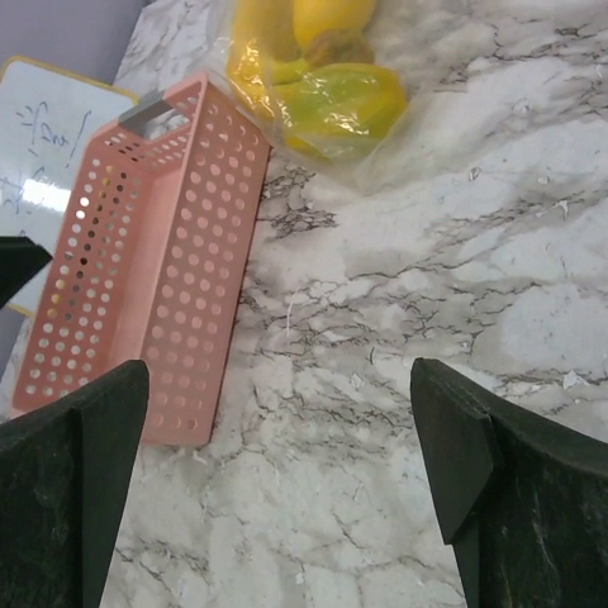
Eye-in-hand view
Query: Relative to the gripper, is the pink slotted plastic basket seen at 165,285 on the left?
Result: yes
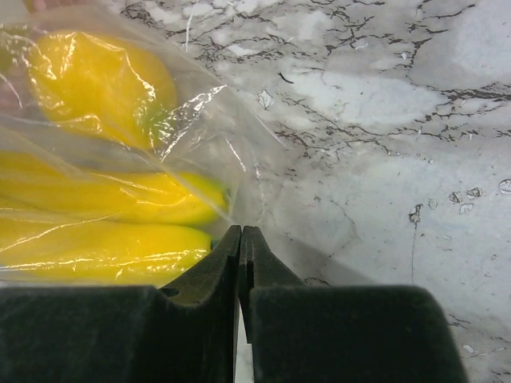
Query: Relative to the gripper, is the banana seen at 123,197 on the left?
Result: yes
